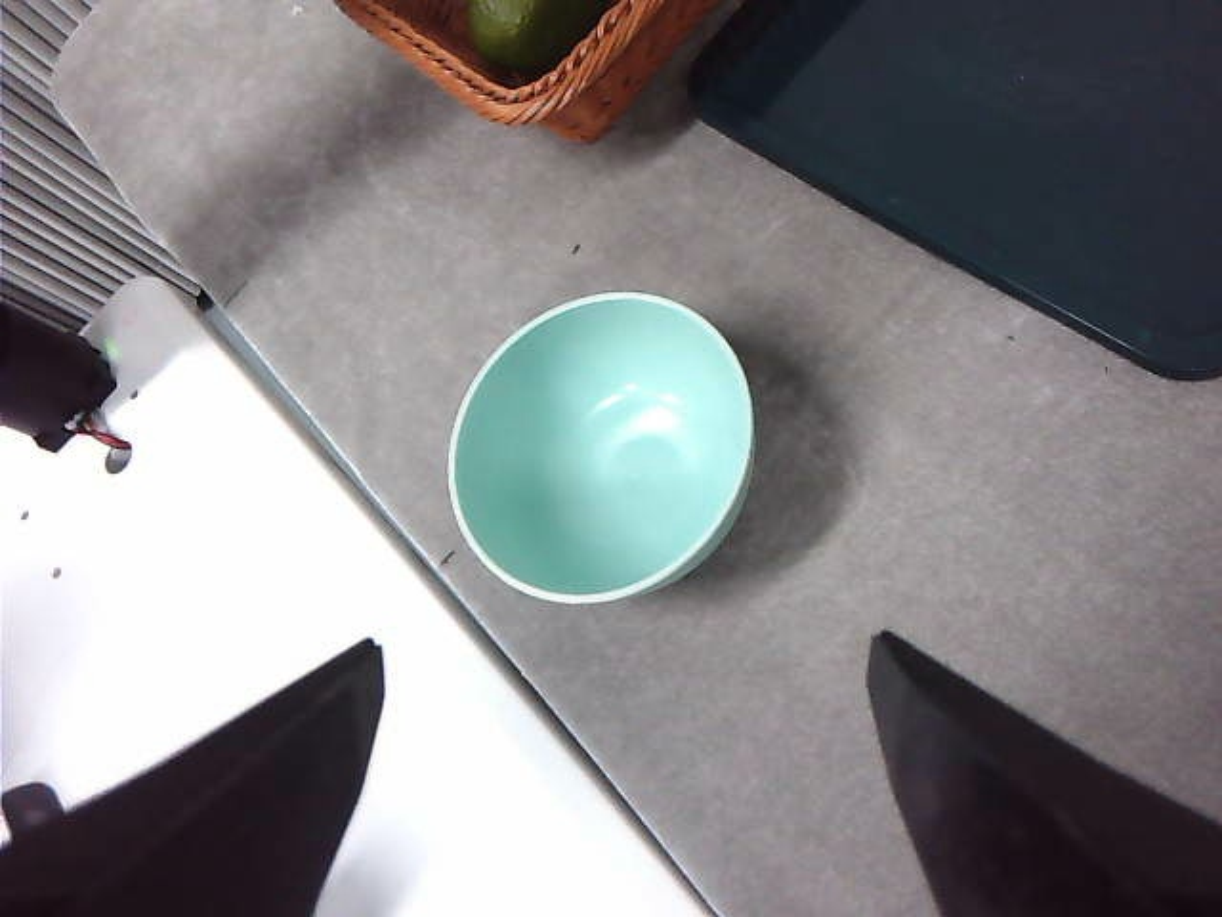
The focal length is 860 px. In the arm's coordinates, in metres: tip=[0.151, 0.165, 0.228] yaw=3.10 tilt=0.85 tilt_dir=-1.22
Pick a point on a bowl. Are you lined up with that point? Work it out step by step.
Bowl: at (602, 444)
Going straight down, the gripper lands at: (856, 758)
Error right in the picture ≈ -0.094 m
Error up in the picture ≈ 0.128 m
Picture right, in the arm's axes = (cos(yaw), sin(yaw)) = (cos(3.10), sin(3.10)) = (-0.999, 0.042)
Picture up, in the arm's axes = (-sin(yaw), cos(yaw)) = (-0.042, -0.999)
Move = error right × picture right + error up × picture up = -0.094 × (-0.999, 0.042) + 0.128 × (-0.042, -0.999) = (0.089, -0.132) m
Goal = tip + move = (0.151, 0.165) + (0.089, -0.132) = (0.240, 0.033) m
Length of the move = √(0.089² + (-0.132)²) = 0.159 m
Lined up (within 0.02 m)? 0.159 ≥ 0.02, so no
